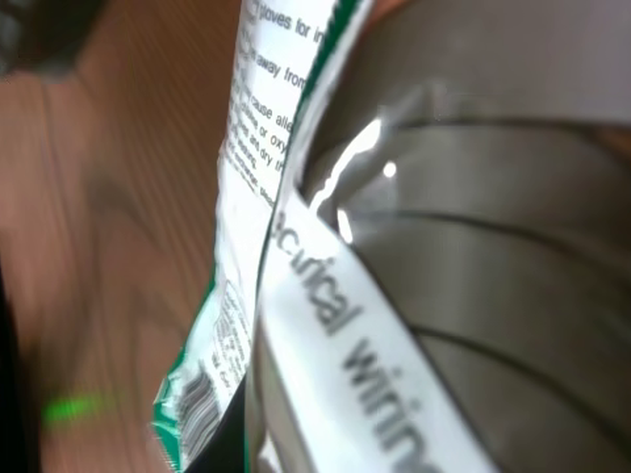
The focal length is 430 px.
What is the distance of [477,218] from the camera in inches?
4.87

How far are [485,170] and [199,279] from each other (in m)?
0.129

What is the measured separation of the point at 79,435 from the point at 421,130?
25.6 cm

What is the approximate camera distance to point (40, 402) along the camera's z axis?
0.286 meters

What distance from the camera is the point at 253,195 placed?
0.561 feet

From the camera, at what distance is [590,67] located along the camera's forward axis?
0.367ft

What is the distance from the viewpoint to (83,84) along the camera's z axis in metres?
0.304

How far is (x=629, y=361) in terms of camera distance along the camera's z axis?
99 mm

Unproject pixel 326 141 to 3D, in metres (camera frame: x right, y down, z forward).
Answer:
(0.004, -0.035, 0.159)

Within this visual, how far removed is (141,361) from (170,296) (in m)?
0.041

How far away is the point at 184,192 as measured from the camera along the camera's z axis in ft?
0.685

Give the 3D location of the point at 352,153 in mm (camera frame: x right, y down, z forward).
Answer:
(13, -30, 152)

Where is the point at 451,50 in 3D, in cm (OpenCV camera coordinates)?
(4.2, -5.8, 13.5)

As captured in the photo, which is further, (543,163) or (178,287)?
(178,287)

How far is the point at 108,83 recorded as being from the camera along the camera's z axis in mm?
279

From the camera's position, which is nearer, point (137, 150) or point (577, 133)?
point (577, 133)

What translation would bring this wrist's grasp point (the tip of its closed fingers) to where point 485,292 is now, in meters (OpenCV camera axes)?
(0.052, -0.019, 0.023)

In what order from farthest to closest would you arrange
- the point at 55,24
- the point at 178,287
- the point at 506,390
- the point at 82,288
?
1. the point at 55,24
2. the point at 82,288
3. the point at 178,287
4. the point at 506,390

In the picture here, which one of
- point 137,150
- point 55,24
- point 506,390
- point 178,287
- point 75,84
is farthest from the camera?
point 75,84

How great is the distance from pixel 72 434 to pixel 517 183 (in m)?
0.278

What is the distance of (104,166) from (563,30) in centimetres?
25.2

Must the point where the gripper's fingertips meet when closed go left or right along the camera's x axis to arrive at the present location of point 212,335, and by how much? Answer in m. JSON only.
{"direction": "left", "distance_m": 0.038}

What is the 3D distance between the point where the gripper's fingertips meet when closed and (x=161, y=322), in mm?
134

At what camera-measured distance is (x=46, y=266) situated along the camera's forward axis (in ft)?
1.006

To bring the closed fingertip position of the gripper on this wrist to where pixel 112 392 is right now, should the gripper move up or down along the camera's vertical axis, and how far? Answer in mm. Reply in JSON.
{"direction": "down", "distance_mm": 52}

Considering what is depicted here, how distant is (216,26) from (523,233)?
0.175m

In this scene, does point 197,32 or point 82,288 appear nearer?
point 197,32
